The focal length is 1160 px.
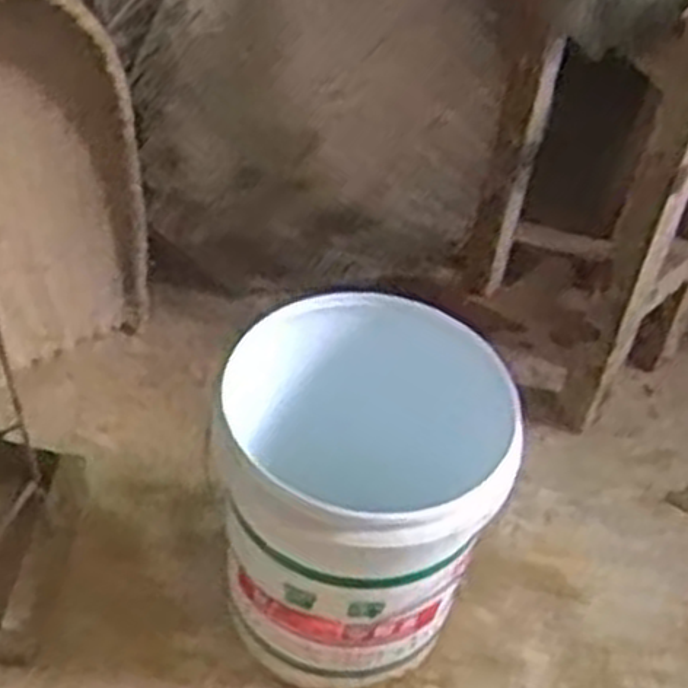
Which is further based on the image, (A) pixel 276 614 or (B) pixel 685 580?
(B) pixel 685 580

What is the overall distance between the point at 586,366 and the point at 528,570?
30.9 cm

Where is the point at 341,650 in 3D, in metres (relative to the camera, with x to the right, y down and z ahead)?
(-0.003, 0.324, 1.228)

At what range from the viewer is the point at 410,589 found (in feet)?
3.841

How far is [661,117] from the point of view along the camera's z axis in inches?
52.06

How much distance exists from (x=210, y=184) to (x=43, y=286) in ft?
1.274

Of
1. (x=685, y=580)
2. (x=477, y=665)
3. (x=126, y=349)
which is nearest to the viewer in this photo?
(x=477, y=665)

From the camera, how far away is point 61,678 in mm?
1297

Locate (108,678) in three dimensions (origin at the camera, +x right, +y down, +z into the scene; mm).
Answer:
(-266, 378, 1306)

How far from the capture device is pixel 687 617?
4.776ft

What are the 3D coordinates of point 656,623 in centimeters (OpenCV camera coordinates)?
(38.5, 34.4, 144.5)

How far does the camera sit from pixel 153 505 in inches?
58.45

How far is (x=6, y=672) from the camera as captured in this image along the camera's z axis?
1294 millimetres

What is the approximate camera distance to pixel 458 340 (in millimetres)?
1234

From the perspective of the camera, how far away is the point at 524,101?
147.2 cm

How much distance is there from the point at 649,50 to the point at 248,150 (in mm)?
750

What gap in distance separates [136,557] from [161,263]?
53.7cm

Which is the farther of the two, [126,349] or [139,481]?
[126,349]

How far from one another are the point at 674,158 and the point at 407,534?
0.578 m

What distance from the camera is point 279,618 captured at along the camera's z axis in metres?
1.216

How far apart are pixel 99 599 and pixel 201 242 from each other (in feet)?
2.059

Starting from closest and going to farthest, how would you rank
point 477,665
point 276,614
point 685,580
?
1. point 276,614
2. point 477,665
3. point 685,580

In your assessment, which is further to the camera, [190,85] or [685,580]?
[190,85]
